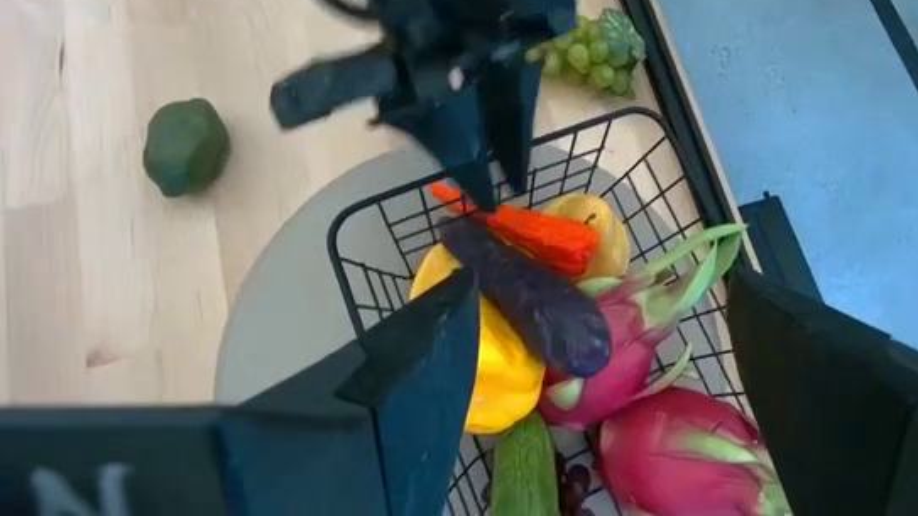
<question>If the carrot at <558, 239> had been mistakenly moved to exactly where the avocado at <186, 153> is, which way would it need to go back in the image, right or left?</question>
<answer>right</answer>
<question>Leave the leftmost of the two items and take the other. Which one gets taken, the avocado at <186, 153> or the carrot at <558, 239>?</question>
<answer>the carrot</answer>
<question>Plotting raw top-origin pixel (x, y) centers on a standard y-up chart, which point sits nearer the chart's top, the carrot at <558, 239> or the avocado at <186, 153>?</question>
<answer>the carrot</answer>
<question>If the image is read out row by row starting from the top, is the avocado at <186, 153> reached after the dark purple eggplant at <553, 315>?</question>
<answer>no</answer>
